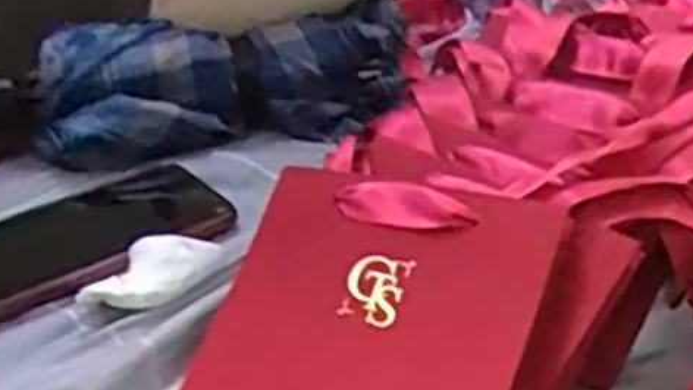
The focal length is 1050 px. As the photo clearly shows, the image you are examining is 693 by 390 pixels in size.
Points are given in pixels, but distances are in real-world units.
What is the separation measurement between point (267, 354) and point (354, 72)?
10.63 inches

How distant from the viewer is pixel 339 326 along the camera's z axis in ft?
1.465

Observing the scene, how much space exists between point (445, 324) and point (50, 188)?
11.12 inches

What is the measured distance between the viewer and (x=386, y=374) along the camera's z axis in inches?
17.00

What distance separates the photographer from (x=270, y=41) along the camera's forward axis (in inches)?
25.71

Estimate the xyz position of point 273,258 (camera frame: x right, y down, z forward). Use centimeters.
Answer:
(-3.3, 2.9, 47.0)

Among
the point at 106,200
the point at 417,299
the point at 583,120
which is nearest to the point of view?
the point at 417,299

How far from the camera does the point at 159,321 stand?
0.488 m

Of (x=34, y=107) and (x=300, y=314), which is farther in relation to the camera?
(x=34, y=107)

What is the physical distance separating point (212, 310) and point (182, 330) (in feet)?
0.061

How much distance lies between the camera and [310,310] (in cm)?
45.2

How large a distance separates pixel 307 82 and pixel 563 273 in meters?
0.281

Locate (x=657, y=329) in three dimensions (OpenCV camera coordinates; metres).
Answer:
(0.151, 0.065, 0.520)

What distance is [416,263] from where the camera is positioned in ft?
1.465

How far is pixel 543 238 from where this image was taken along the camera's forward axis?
0.432m

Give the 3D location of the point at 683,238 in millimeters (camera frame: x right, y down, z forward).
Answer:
(147, 19, 471)

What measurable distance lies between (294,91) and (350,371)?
27.0 centimetres

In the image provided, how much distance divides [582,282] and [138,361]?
7.56 inches

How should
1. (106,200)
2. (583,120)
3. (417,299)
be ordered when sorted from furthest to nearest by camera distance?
(106,200) > (583,120) > (417,299)

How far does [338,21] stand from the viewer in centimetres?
68.0

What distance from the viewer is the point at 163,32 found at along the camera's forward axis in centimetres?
64.8

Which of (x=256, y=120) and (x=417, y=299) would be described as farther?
(x=256, y=120)
